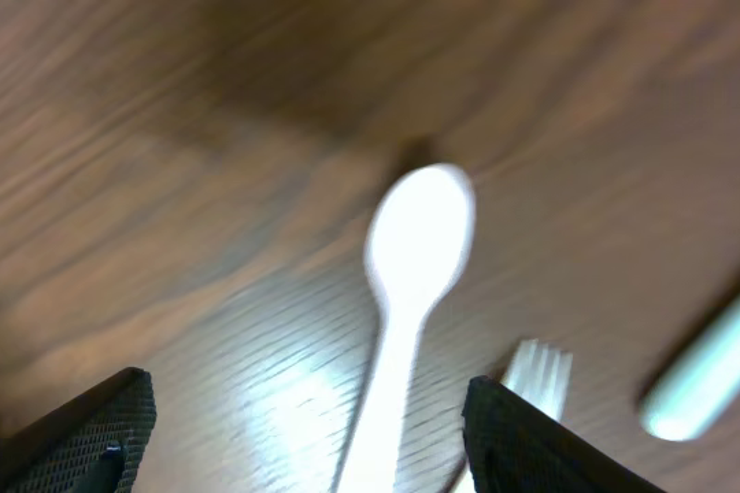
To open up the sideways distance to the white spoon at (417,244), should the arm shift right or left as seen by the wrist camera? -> Left.
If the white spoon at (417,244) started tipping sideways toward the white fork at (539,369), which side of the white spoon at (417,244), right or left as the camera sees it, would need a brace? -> Right.
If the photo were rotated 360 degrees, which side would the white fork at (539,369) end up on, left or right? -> Right.
